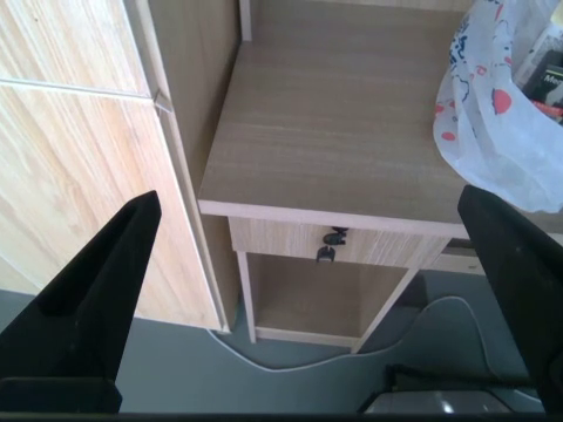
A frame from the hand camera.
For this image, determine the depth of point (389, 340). 1.048 m
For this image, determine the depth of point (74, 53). 0.351 m
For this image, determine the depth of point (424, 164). 0.490 m
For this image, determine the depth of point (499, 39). 0.446 m
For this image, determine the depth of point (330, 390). 0.970 m
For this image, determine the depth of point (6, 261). 0.822 m
